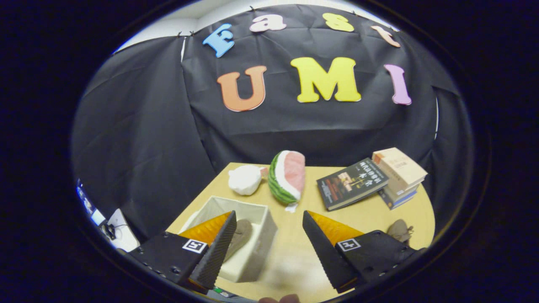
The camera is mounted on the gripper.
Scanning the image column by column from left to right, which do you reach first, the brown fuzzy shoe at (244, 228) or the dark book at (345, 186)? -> the brown fuzzy shoe
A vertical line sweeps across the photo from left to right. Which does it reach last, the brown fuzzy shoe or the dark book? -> the dark book
